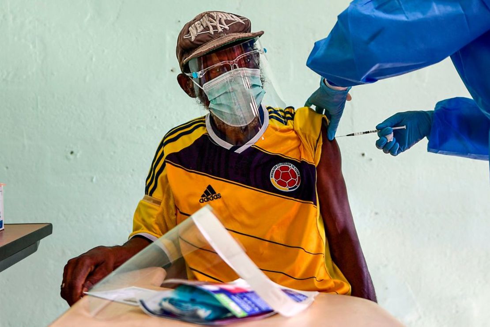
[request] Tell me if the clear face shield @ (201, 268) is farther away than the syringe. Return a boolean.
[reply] false
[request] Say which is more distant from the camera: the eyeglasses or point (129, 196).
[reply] point (129, 196)
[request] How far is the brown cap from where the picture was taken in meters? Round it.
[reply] 1.5 meters
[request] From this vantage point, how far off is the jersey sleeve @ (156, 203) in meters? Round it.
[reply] 1.5 meters
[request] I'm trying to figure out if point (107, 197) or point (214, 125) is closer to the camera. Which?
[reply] point (214, 125)
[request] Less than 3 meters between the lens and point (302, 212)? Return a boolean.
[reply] true
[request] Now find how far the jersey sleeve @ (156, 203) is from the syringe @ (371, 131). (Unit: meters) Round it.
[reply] 0.5 meters
